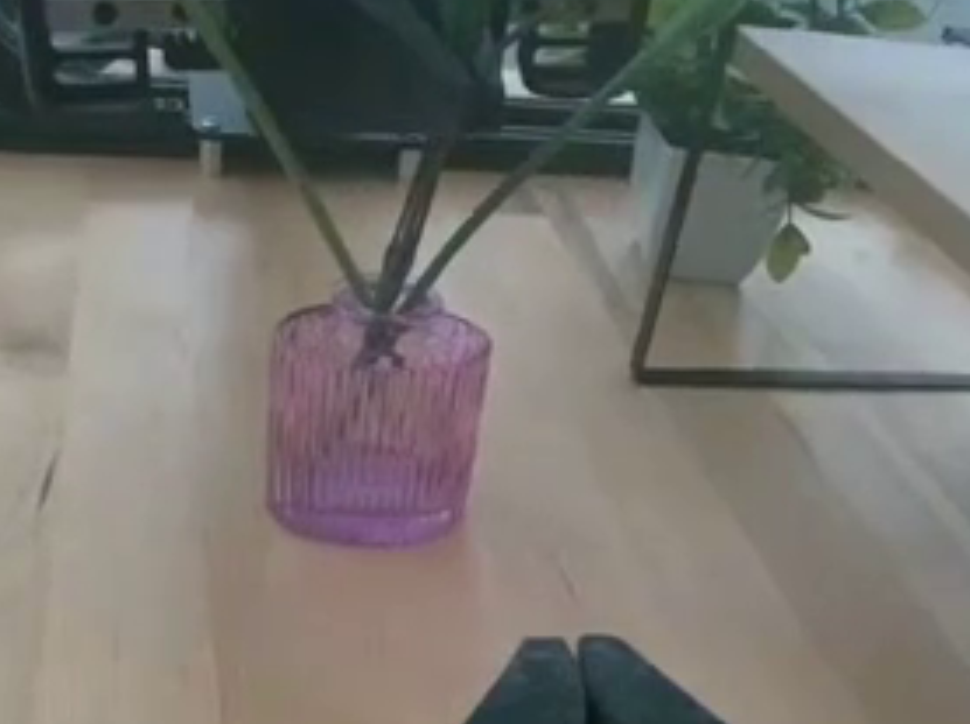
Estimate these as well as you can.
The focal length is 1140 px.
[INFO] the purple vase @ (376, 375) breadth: 5.9 centimetres
